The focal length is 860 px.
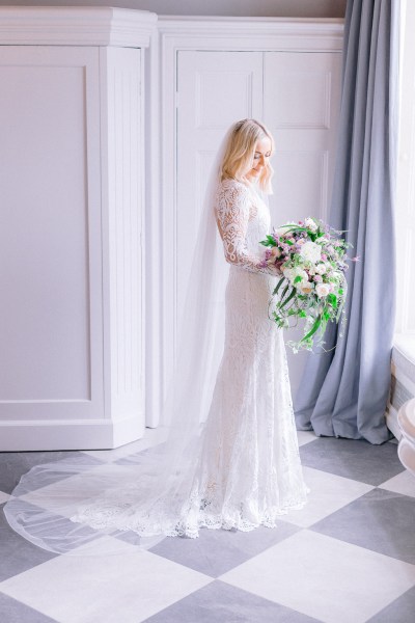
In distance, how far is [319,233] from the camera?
11.1 feet

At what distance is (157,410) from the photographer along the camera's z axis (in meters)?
4.70

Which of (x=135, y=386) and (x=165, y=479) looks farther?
(x=135, y=386)

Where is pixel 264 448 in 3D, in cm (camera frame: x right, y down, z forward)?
(23, 57, 356)

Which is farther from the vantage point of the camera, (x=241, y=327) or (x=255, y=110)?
(x=255, y=110)

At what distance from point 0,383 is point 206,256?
1374 millimetres

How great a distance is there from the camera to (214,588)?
9.74 feet

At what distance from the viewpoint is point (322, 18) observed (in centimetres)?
453

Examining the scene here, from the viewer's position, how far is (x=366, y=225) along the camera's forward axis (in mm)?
4332

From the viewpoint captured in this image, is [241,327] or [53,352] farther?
[53,352]

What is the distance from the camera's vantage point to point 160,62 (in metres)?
4.45

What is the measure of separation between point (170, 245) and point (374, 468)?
156 cm

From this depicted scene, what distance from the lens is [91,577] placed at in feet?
10.0

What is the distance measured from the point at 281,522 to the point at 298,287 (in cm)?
98

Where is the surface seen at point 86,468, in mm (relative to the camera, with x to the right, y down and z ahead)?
(-573, 746, 4078)

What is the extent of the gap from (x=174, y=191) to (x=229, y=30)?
869 millimetres

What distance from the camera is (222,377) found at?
11.8ft

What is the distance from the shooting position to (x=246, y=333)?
3549 millimetres

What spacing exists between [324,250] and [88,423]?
165 cm

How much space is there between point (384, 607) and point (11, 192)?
100 inches

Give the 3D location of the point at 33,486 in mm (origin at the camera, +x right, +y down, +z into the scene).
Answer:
(-779, 784, 3855)
